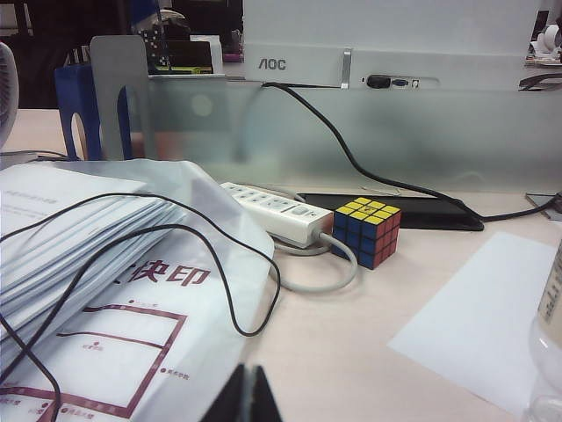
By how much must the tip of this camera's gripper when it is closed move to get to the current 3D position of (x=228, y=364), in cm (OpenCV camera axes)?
(-3.7, 8.0, 21.3)

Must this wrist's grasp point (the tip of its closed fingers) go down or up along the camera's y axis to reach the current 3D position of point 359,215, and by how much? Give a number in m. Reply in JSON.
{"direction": "up", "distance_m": 0.034}

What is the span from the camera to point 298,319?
0.373 metres

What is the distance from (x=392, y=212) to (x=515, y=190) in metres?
0.338

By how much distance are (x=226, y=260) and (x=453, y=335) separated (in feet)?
0.729

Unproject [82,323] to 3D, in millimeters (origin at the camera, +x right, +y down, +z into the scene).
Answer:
(-165, 89, 322)

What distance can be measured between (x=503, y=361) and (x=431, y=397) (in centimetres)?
7.9

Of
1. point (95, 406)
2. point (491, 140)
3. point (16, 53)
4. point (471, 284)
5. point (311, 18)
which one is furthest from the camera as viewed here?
point (16, 53)

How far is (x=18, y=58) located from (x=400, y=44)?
5.921 feet

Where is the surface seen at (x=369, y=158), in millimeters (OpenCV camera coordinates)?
(135, -89, 667)

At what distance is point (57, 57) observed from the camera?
5.910ft

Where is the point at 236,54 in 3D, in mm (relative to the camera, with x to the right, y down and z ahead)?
(-428, -1303, 3301)

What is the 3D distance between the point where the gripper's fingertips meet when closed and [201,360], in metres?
0.224

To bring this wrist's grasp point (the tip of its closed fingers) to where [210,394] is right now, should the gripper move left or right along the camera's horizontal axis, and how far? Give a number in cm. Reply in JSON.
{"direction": "left", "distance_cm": 4.6}

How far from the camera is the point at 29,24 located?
6.005 feet

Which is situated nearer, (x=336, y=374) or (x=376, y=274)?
(x=336, y=374)

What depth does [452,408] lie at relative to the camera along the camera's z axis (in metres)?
0.288

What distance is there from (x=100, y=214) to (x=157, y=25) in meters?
0.482

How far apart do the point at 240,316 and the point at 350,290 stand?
12.9 centimetres

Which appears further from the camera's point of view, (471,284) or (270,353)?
(471,284)

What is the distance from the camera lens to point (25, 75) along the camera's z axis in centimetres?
180.2

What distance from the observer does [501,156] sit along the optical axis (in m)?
0.647

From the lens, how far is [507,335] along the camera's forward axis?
1.174ft

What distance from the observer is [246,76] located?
2.808ft

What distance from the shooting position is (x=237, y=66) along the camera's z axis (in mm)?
3326

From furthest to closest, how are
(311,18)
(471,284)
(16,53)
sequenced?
(16,53) > (311,18) > (471,284)

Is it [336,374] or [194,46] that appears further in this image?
[194,46]
